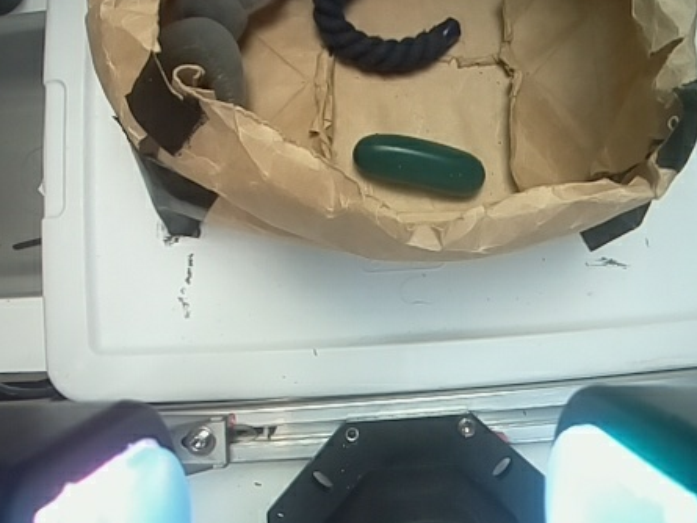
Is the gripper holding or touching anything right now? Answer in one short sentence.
No, the gripper isn't holding or touching anything.
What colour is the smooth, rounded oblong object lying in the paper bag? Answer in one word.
Green
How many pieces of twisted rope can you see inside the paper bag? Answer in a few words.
Just one.
How far back from the lens is the spot @ (204,41)? (Unit: cm) Return JSON.
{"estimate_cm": 25.7}
